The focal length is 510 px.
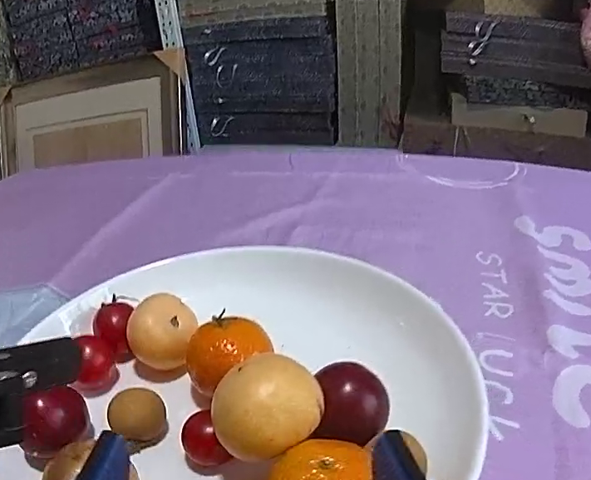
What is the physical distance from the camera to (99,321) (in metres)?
0.289

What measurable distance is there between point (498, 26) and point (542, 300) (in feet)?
3.293

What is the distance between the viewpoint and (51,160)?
1398mm

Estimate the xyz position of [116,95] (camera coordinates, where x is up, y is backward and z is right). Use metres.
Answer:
(0.411, -1.307, -0.478)

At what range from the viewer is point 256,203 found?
51.0 centimetres

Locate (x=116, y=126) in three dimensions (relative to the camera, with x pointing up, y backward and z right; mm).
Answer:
(324, -1328, -483)

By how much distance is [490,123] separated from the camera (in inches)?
46.61

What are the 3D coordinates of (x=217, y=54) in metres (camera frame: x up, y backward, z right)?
(0.507, -1.308, -0.200)

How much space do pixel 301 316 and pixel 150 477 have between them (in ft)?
0.454

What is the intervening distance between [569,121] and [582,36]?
0.222m

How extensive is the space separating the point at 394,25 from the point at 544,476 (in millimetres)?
1180

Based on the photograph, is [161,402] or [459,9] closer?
[161,402]

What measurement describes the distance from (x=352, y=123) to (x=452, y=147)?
27.3 centimetres

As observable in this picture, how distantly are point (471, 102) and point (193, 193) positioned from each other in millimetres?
884

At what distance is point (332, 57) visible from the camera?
1252mm

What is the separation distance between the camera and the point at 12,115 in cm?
139.8

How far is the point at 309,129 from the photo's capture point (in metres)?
1.359

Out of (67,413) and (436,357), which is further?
(436,357)

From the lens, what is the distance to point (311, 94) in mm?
1311

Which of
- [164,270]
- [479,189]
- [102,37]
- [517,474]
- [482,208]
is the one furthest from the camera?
[102,37]

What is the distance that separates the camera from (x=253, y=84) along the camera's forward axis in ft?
4.359

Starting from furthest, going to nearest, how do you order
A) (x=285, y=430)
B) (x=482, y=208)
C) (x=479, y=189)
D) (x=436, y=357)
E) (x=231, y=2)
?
1. (x=231, y=2)
2. (x=479, y=189)
3. (x=482, y=208)
4. (x=436, y=357)
5. (x=285, y=430)

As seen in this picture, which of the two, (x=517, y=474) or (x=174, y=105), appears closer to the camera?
(x=517, y=474)
